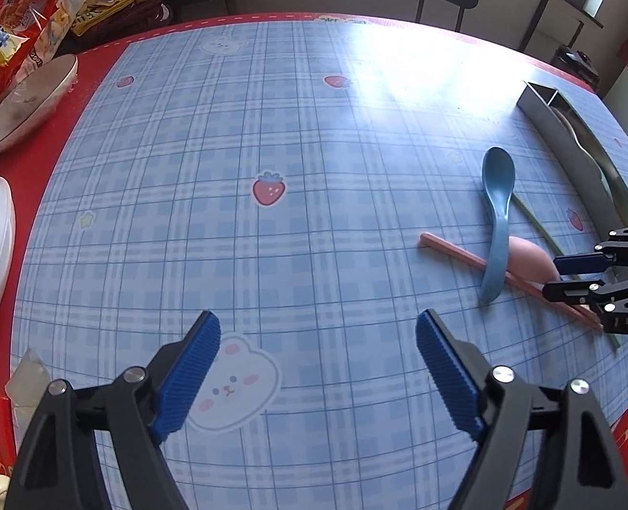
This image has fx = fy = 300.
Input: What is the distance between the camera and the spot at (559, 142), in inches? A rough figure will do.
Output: 10
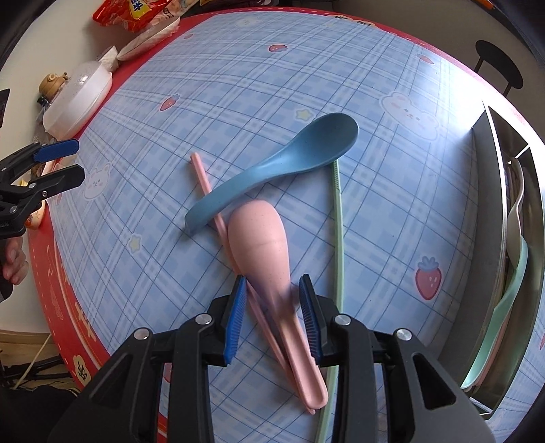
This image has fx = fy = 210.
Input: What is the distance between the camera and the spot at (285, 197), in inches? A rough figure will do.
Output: 6
